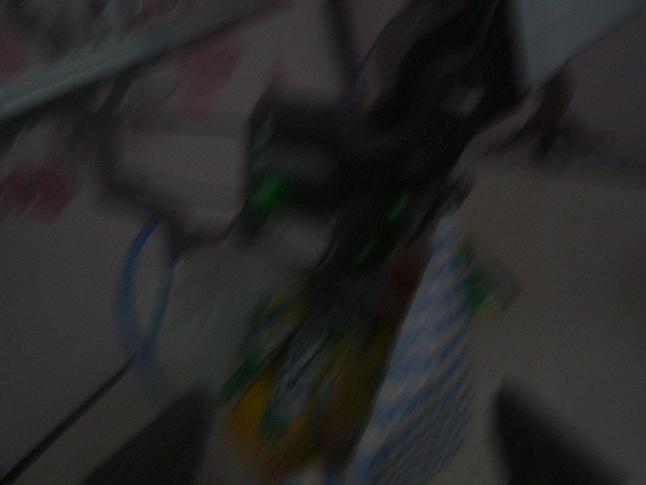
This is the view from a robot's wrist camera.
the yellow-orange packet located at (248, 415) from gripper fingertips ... 26.7 cm
